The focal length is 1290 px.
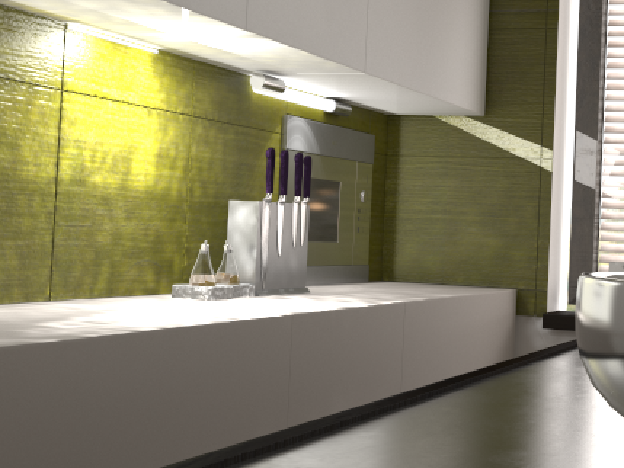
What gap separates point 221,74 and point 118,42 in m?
0.48

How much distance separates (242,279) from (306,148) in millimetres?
666

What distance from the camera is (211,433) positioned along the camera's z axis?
2.19 metres

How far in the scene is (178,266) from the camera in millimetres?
3002

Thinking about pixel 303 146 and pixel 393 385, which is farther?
pixel 303 146

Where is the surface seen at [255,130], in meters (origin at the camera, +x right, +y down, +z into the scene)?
(-0.15, -0.27, 3.33)

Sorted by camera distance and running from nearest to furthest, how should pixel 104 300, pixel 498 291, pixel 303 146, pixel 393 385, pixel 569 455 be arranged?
pixel 569 455, pixel 104 300, pixel 393 385, pixel 303 146, pixel 498 291

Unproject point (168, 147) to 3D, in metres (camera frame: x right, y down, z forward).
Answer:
(-0.32, -0.20, 2.93)

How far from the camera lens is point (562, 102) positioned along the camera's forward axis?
4.10 meters

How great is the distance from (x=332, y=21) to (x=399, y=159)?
134cm

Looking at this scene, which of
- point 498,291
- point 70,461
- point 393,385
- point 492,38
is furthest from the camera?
point 492,38

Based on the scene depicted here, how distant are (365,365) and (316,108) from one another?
1.02 m

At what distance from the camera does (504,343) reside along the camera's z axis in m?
3.91

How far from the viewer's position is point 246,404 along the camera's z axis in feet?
7.57

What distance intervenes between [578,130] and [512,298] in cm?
61

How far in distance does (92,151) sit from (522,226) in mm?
1785

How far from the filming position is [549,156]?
158 inches

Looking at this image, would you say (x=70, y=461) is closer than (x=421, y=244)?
Yes

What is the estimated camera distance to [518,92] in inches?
160

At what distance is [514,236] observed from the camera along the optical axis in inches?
160

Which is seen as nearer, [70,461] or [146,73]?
[70,461]

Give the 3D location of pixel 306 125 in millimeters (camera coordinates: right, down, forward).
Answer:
(-15, -302, 3587)

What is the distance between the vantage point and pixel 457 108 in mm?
3878
